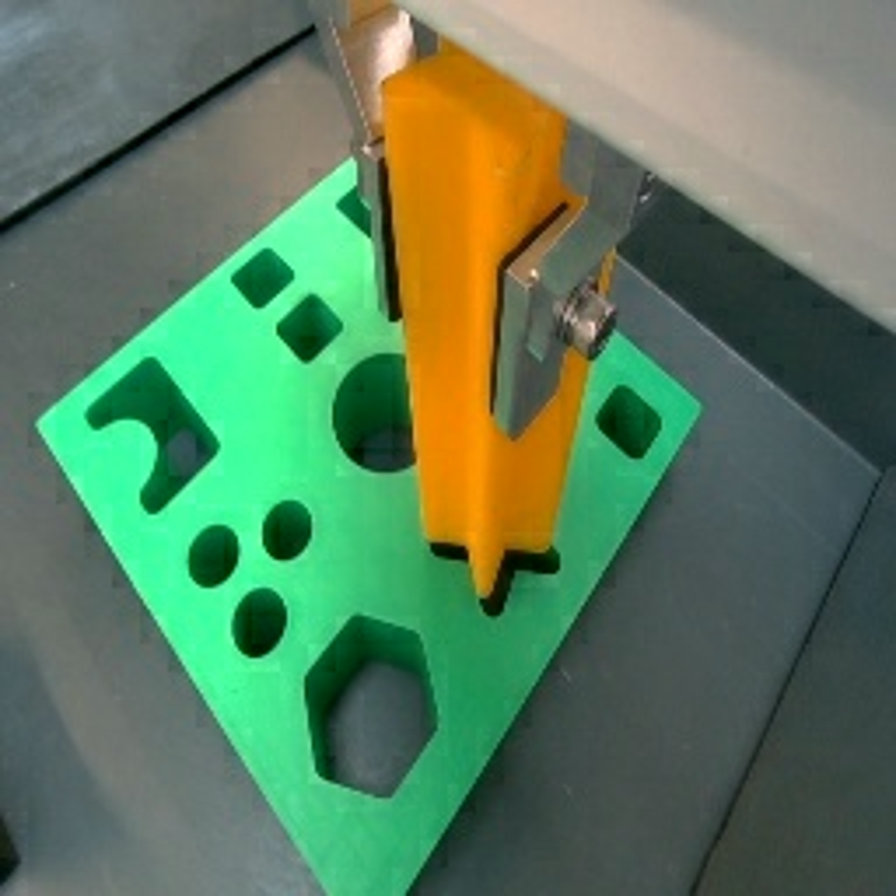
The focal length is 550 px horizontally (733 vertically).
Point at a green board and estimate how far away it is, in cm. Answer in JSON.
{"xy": [229, 460], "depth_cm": 25.1}
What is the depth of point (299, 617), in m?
0.223
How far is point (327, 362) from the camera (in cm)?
27.4
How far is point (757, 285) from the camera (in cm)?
32.1
